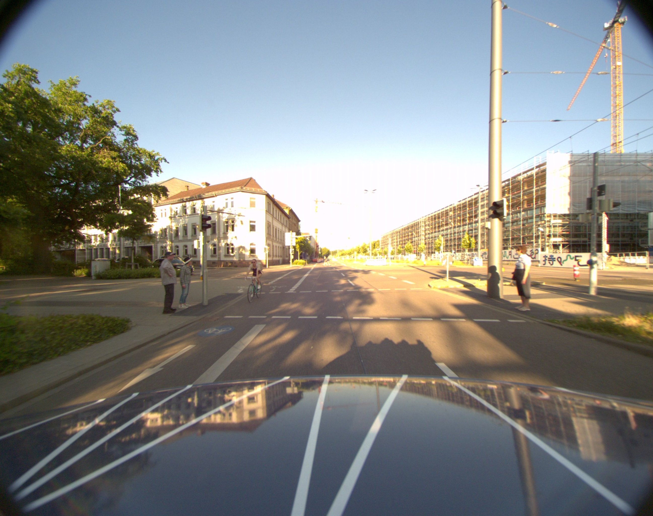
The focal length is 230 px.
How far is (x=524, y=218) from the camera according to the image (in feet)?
170

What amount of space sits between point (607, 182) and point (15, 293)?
79.3 metres

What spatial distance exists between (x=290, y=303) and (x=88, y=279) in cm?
1982

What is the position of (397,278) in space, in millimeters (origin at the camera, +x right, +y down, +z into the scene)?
(4786, 1250, 15675)

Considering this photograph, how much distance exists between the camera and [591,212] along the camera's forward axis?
7427 millimetres

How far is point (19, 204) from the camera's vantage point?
88.8ft

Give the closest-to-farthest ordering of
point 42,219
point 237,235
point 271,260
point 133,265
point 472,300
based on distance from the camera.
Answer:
point 472,300 → point 133,265 → point 42,219 → point 237,235 → point 271,260

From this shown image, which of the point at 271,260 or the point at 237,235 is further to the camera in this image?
the point at 271,260

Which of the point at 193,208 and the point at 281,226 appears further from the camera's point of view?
the point at 281,226

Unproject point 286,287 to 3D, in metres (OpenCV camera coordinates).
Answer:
(-2.36, 1.56, 13.09)

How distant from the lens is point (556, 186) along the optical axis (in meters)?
44.8

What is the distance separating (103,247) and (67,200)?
1797 inches

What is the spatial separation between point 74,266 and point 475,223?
86325mm

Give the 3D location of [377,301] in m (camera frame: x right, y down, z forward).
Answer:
(1.82, 1.49, 8.37)

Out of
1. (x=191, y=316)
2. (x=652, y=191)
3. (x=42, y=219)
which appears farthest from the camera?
(x=652, y=191)

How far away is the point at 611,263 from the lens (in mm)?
31355

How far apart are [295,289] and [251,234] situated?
27287 millimetres

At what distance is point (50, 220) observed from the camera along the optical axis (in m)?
24.3

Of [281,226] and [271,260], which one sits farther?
[281,226]

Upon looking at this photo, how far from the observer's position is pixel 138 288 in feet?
39.8

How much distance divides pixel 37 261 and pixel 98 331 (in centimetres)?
2968

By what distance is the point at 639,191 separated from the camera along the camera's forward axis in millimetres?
44820

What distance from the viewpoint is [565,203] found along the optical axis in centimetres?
4513
